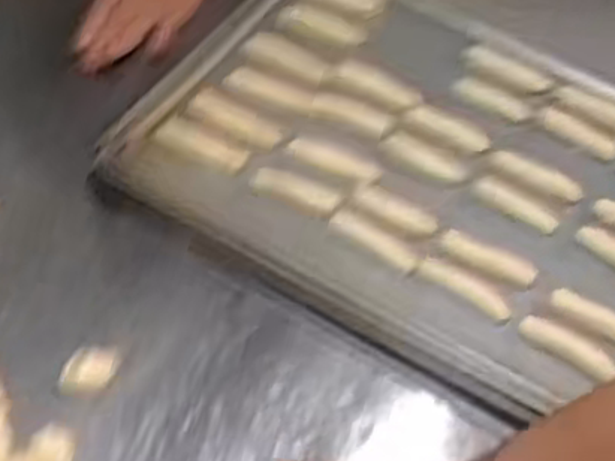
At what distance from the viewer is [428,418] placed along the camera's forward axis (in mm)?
801

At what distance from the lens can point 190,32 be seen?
1002 mm

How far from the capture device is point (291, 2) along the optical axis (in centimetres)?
96.9

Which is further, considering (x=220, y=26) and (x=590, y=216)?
(x=220, y=26)

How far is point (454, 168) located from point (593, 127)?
13.2 cm

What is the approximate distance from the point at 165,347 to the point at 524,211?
0.990ft

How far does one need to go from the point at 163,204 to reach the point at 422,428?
0.859 ft

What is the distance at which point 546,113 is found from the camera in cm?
90.6

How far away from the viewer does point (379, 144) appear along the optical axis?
873 mm

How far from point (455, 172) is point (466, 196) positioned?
0.079ft

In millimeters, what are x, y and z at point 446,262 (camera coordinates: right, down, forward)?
(105, 24, 806)

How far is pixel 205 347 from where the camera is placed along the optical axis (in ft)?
2.697

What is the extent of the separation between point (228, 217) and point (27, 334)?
195mm

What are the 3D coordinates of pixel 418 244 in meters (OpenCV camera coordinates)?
(0.085, 0.011, 0.816)

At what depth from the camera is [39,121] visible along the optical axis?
972 mm

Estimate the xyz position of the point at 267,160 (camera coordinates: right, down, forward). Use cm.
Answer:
(-3.2, -5.5, 85.2)

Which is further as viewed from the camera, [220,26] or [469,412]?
[220,26]

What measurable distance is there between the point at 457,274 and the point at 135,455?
0.270m

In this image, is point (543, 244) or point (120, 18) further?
point (120, 18)

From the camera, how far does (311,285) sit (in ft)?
2.661

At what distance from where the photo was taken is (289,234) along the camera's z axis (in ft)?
2.691
